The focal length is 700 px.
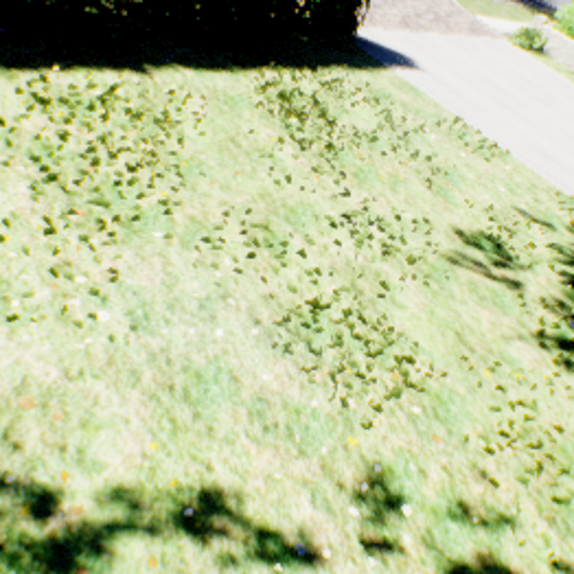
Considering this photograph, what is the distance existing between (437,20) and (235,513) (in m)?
18.8

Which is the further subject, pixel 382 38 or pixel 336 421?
pixel 382 38

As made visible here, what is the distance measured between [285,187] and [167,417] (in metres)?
4.19

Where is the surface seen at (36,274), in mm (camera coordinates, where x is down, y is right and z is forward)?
(-131, -2090, 6069)

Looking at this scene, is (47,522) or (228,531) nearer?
(47,522)

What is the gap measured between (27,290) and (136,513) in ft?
7.03

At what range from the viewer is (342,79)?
12717 mm

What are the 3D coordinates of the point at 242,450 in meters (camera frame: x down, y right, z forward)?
(1.21, -0.32, 5.51)

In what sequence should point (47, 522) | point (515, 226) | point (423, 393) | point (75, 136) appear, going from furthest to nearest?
1. point (515, 226)
2. point (75, 136)
3. point (423, 393)
4. point (47, 522)

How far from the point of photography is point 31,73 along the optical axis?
8581mm

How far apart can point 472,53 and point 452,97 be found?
5033mm

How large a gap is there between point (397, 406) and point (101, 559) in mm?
2897

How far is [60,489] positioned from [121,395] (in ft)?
2.95

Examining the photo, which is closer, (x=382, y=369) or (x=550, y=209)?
(x=382, y=369)

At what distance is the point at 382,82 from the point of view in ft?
45.2

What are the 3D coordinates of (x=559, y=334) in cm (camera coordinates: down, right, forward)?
(57, 347, 876)

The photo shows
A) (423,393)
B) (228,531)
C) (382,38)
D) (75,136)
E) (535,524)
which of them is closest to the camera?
(228,531)

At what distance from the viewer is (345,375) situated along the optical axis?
6.61 meters

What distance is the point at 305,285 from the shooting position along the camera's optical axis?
744 cm

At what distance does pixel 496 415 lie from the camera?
703 cm

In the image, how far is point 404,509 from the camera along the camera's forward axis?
563 centimetres

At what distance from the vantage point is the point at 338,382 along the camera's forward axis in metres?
6.42

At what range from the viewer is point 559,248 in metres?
10.8
